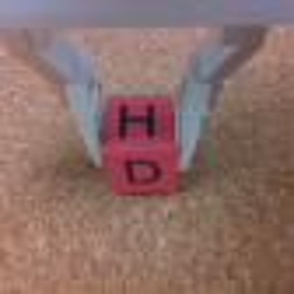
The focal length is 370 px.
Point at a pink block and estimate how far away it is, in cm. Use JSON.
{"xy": [138, 148], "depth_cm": 17.2}
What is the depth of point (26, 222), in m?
0.190
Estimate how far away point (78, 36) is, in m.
0.289
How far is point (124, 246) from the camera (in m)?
0.175
